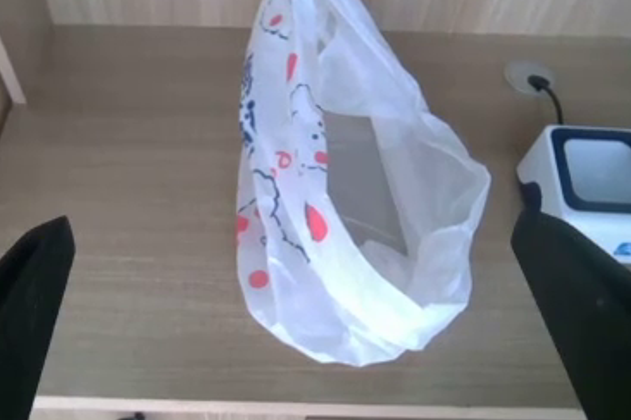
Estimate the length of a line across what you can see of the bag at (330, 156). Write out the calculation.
Physical size ≈ 19.9 cm
Opposite edges: (242, 153), (473, 161)
Apparent size = √((473 − 242)² + (161 − 153)²) = 231 px
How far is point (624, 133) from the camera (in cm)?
52.4
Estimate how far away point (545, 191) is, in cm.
51.8
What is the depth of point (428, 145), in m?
0.542
